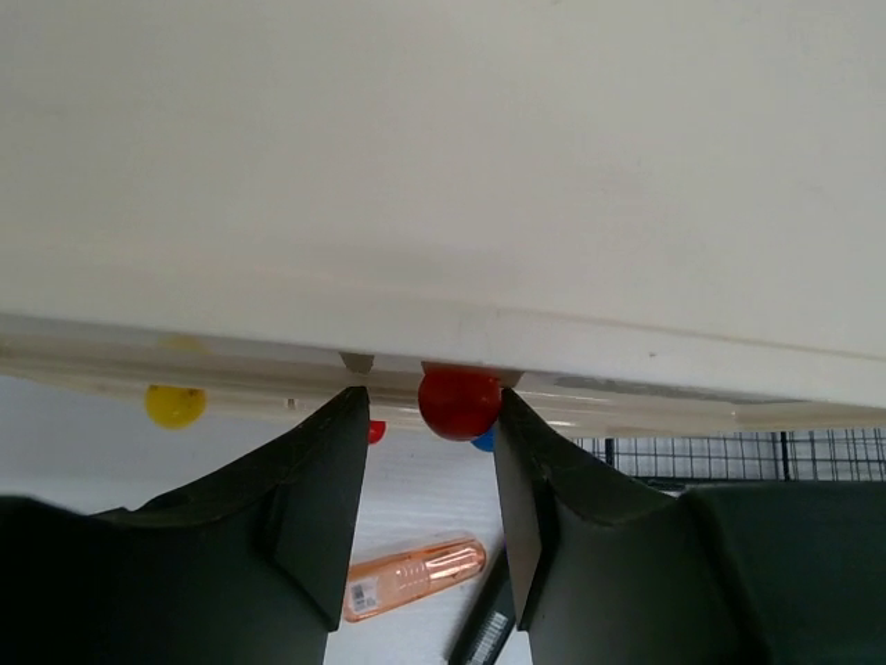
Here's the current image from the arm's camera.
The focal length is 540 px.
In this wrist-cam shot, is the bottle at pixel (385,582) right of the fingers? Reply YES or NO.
NO
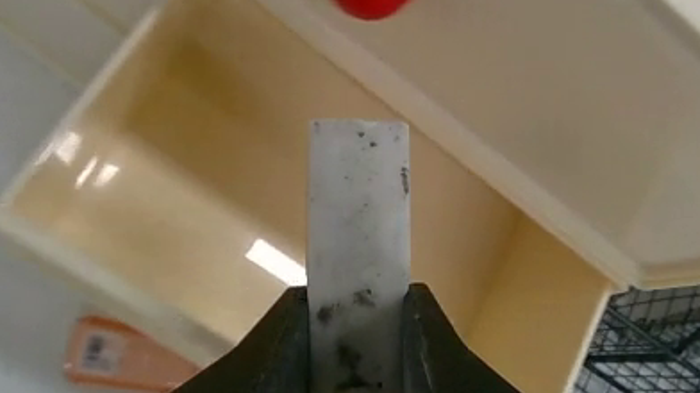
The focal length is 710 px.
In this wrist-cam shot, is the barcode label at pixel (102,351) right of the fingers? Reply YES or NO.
NO
